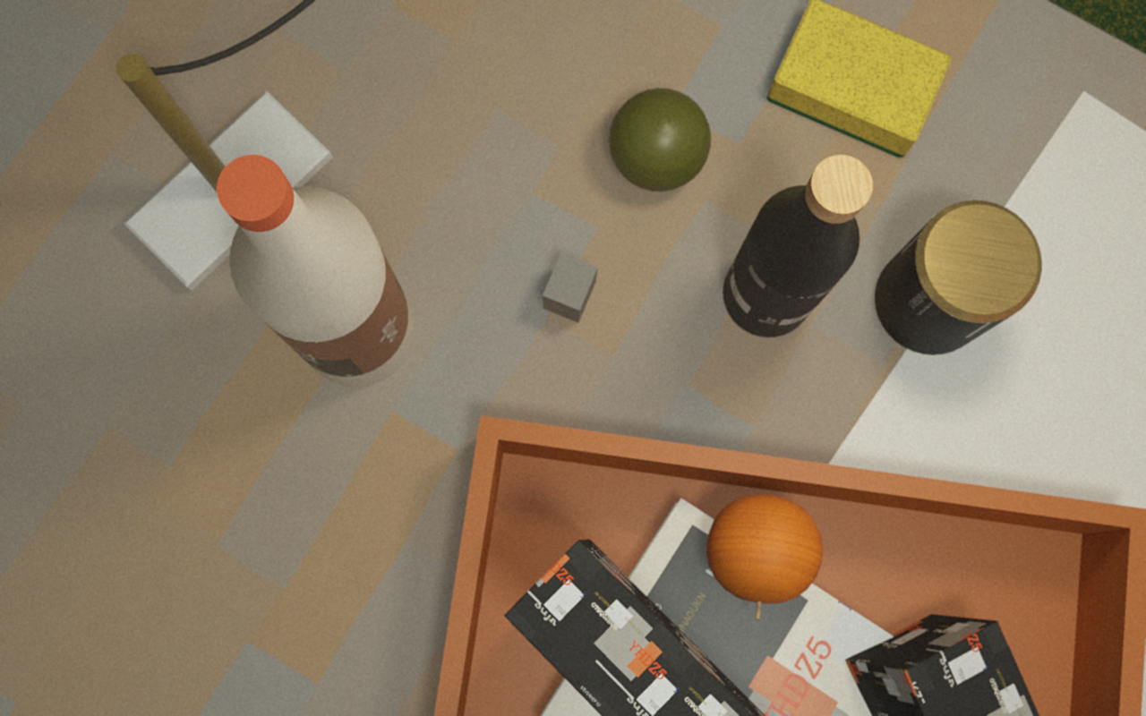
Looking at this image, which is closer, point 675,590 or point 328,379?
point 675,590

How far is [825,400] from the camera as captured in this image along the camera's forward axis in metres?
0.852

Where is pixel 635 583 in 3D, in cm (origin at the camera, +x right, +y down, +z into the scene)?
(3.8, 13.7, 79.2)

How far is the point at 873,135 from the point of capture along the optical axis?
867 mm

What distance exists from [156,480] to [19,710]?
163 mm

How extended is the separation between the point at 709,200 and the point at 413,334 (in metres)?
0.218

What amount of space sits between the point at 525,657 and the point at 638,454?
0.511 ft

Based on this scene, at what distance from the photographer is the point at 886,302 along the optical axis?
0.831 metres

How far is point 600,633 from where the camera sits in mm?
608

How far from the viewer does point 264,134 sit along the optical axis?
866mm

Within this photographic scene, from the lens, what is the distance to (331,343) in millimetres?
711

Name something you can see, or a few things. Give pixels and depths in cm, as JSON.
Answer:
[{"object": "block", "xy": [569, 287], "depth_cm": 82.5}, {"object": "bottle", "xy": [798, 249], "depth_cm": 69.7}]

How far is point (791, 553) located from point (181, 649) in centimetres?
38.7

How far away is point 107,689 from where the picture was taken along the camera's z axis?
814 millimetres

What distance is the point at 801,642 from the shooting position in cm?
78.7

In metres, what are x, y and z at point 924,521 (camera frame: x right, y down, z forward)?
(0.225, 0.105, 0.835)

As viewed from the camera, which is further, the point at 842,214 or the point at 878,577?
the point at 878,577

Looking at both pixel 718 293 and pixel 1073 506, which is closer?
pixel 1073 506
